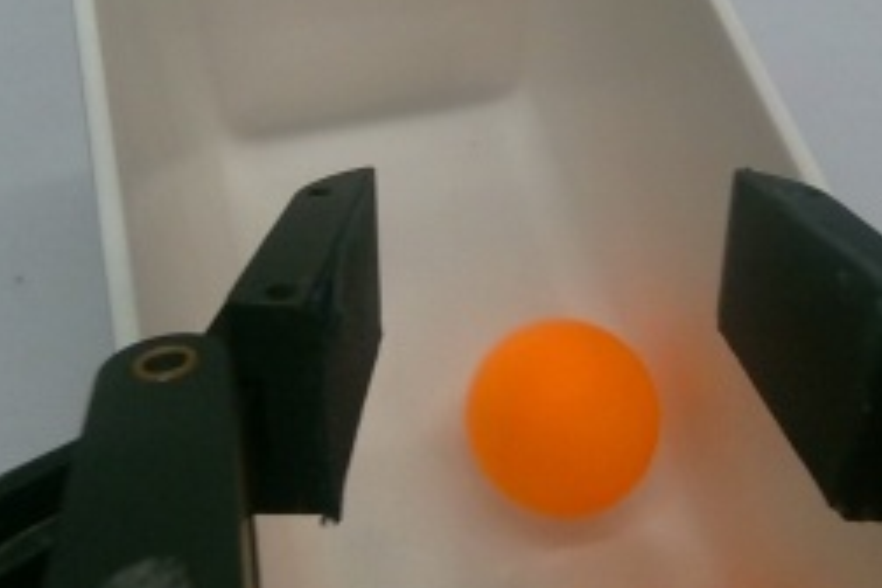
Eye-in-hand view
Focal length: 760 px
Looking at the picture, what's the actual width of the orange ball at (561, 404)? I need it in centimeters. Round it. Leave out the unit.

4

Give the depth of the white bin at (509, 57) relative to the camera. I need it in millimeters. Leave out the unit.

209

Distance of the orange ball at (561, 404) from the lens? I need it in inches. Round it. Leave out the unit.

6

